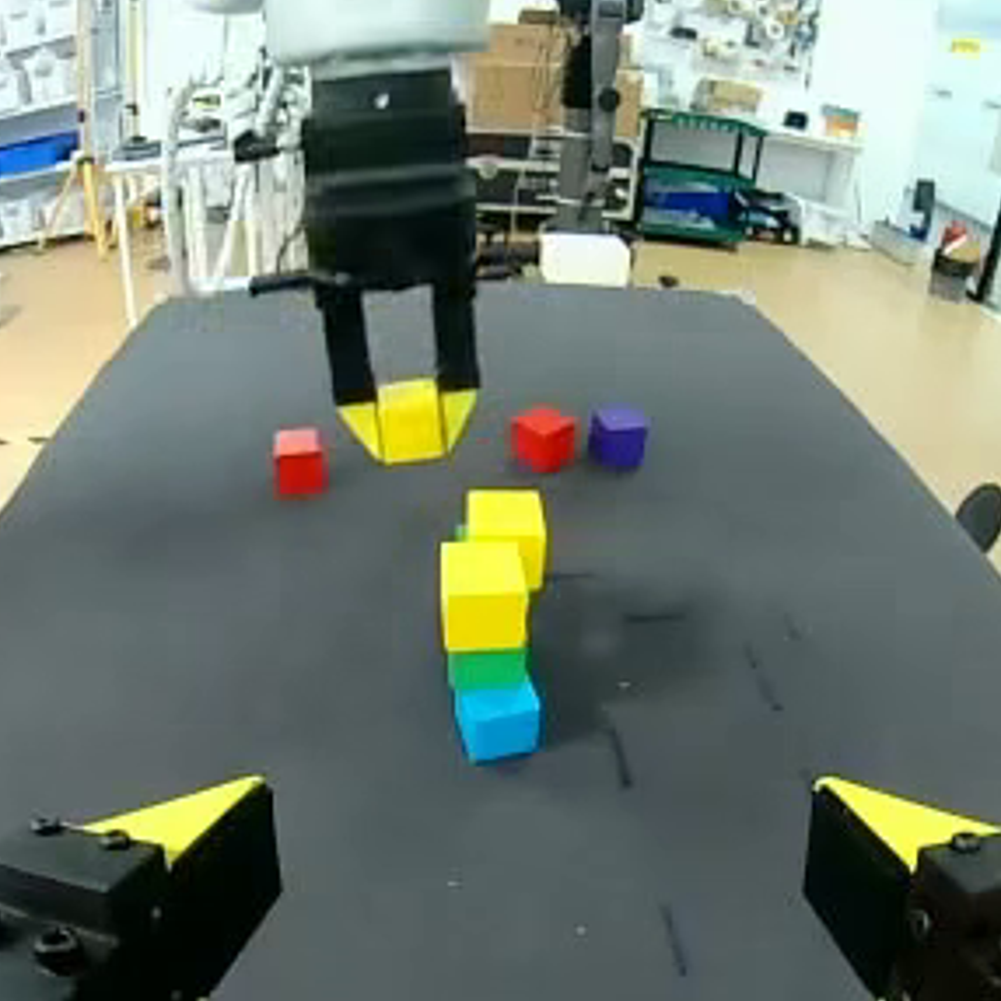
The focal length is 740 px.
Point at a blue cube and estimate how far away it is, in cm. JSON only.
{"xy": [495, 715], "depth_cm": 29.2}
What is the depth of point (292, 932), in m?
0.231
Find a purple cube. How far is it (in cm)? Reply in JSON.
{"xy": [621, 432], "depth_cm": 49.4}
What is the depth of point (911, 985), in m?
0.066
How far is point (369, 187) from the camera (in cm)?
26.1
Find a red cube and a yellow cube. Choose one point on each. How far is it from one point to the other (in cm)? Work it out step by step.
Red cube: pixel (540, 435), depth ≈ 48.0 cm
Yellow cube: pixel (481, 575), depth ≈ 27.0 cm
Difference in the image plane ≈ 7.9 cm
Depth difference = 48.0 − 27.0 = 21.0 cm
Distance = √(difference in the image plane² + depth difference²) = √(7.9² + 21.0²) = 22.4 cm
